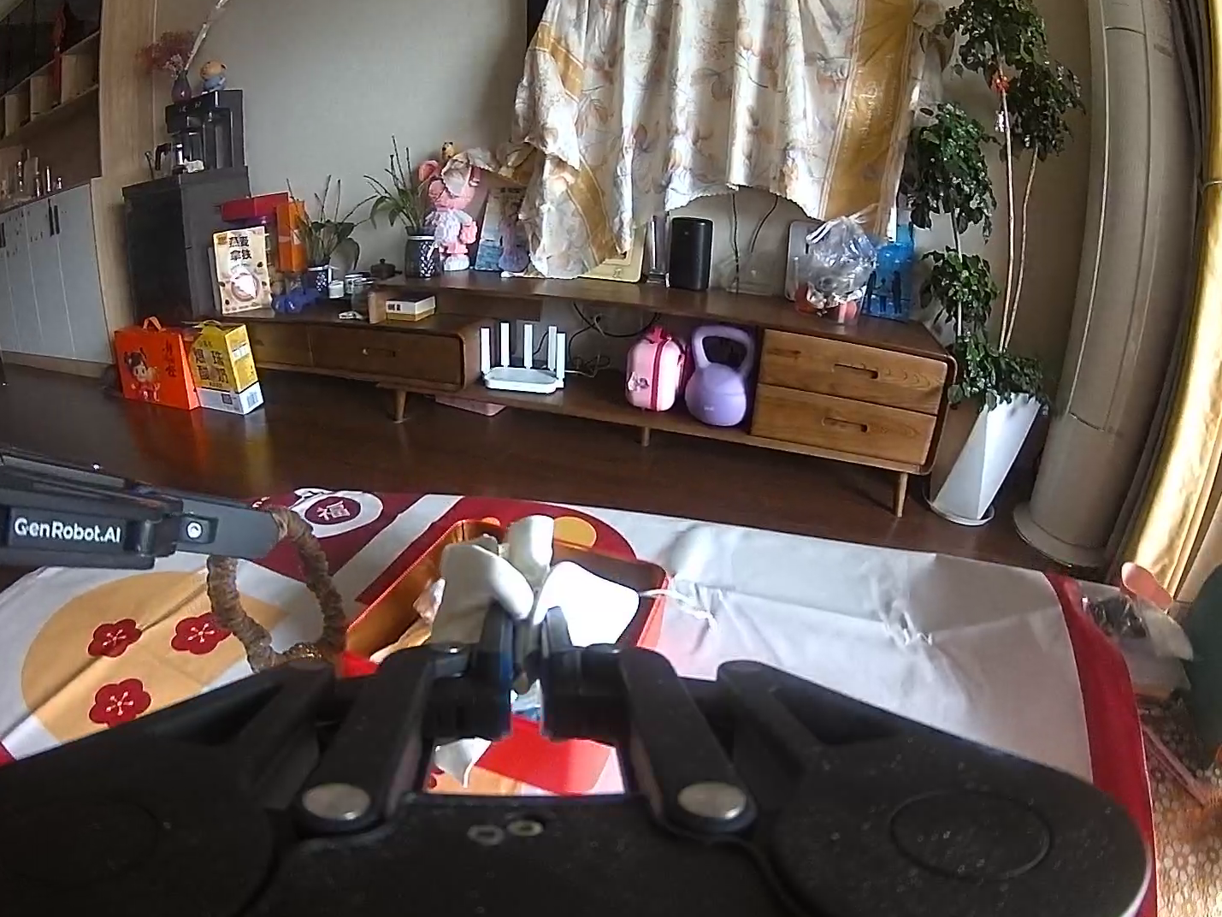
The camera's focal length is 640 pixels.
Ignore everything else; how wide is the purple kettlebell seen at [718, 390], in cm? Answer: I'd put it at 14.3 centimetres.
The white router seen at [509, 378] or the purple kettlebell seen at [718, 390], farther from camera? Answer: Probably the white router.
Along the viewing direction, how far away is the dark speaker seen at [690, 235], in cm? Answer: Approximately 167.6 centimetres.
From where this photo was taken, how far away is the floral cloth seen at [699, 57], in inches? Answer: 56.2 inches or so.
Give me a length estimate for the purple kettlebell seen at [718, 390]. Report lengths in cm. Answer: around 26.0 centimetres
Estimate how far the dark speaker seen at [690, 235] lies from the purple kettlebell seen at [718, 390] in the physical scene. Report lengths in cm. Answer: Best guess: 46.3 centimetres.
